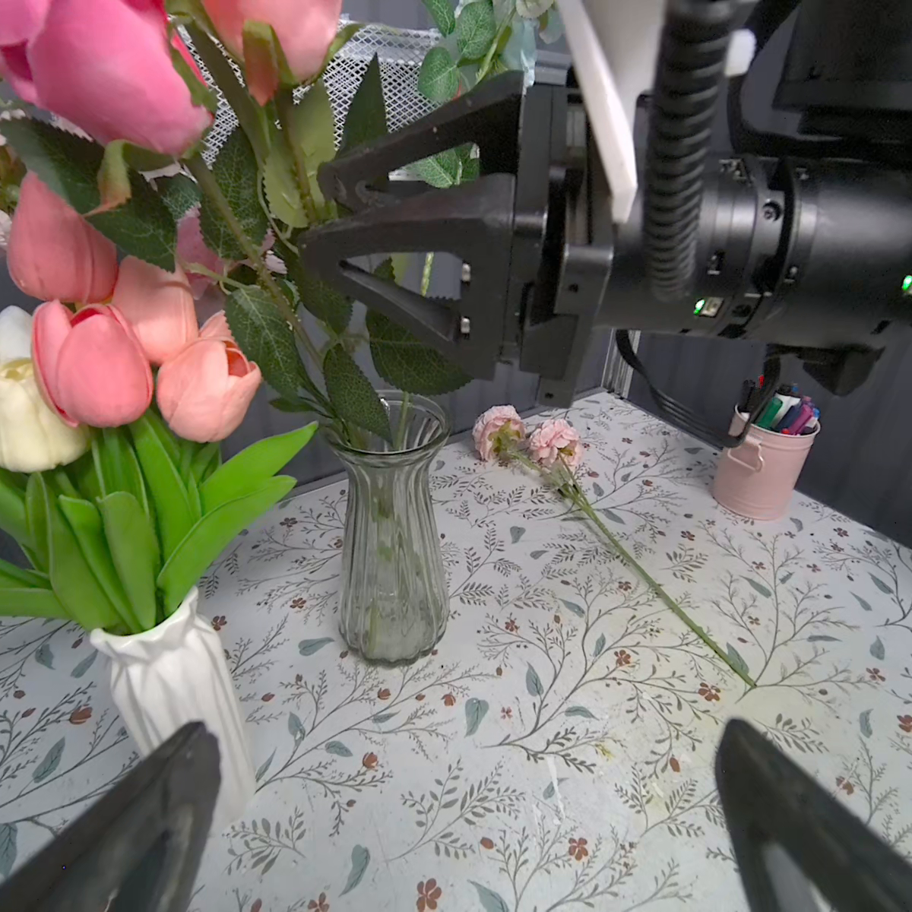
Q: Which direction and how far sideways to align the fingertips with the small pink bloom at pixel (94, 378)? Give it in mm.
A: left: 132 mm
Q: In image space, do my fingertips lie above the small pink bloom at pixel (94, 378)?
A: no
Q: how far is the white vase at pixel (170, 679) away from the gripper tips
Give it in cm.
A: 24.6 cm
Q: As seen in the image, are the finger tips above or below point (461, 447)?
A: below
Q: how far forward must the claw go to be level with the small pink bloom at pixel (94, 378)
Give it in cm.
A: 11.3 cm
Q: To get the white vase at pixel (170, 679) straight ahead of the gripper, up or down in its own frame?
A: down
